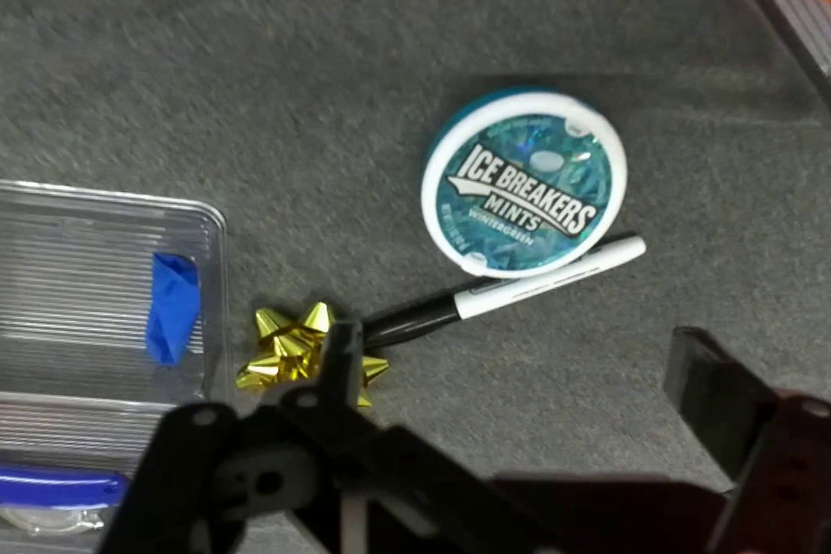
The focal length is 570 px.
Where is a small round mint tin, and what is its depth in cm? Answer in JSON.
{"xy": [525, 175], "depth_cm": 21.7}
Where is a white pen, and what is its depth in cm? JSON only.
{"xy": [397, 326], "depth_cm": 27.4}
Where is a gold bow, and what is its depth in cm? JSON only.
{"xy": [285, 363], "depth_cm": 26.4}
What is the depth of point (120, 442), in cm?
26.5
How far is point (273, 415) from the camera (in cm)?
11.3
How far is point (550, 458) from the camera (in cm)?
34.8
